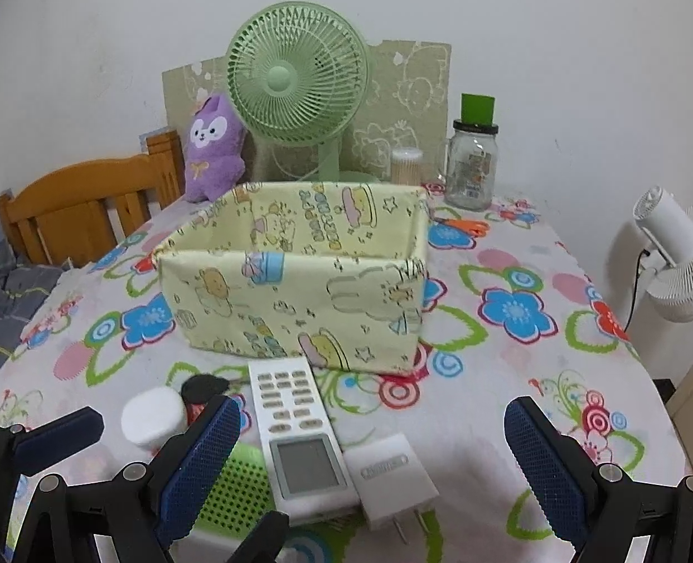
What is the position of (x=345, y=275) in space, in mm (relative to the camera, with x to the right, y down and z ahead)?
(0, -3, 205)

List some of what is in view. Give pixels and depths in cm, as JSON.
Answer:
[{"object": "white plug-in charger", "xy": [394, 472], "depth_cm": 16.3}, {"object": "white round lidded jar", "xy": [154, 419], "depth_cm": 20.2}, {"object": "white remote control", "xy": [296, 436], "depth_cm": 18.5}, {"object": "black car key", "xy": [203, 387], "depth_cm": 24.4}, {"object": "bench", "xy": [486, 425], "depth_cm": 20.7}, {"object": "yellow fabric storage box", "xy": [296, 291], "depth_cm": 21.9}]

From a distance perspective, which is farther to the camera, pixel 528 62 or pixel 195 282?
pixel 528 62

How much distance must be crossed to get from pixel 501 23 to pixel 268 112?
46.2 cm

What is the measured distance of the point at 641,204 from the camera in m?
0.489

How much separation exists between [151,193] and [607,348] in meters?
0.925

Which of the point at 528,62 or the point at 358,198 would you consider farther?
the point at 528,62

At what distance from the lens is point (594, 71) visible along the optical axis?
1.496 ft

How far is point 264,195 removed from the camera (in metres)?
0.354

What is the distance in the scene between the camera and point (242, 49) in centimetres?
38.6

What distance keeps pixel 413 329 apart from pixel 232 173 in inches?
20.45

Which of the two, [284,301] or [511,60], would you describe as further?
[511,60]

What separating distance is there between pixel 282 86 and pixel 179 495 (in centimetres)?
45.0

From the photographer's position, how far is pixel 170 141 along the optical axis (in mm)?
634

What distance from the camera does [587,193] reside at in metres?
0.602

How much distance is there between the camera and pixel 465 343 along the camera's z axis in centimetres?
27.5

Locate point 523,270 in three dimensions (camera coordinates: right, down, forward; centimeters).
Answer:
(20.8, -1.5, 36.8)

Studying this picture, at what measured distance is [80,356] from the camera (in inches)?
10.98
